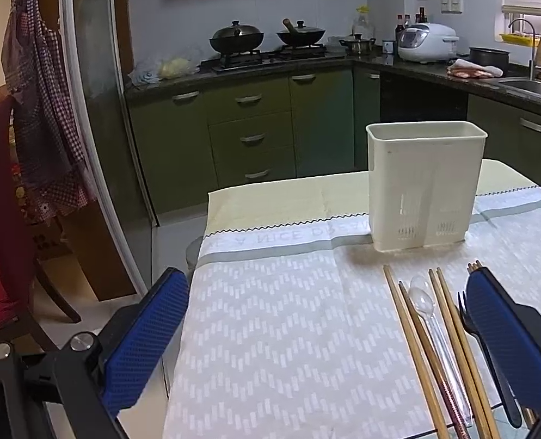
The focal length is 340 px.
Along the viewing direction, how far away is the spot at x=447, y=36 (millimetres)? 1342 mm.
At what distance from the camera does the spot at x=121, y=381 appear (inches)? Around 3.0 in.
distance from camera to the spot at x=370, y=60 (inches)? Its depth is about 63.7 in.
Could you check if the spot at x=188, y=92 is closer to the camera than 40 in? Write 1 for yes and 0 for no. 0
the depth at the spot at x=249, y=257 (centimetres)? Somewhere near 46.1 cm.
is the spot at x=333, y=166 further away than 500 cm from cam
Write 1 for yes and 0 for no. 0
